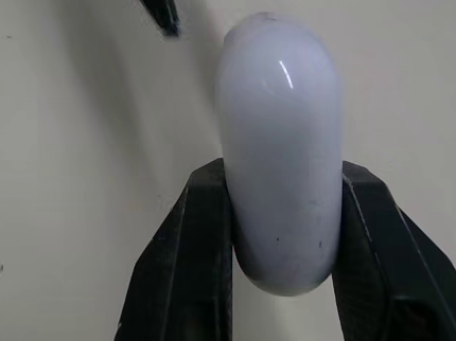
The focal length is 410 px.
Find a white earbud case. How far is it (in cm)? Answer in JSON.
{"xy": [281, 107], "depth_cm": 6.3}
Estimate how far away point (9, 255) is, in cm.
13.2
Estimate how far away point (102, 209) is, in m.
0.151
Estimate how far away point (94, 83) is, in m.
0.171
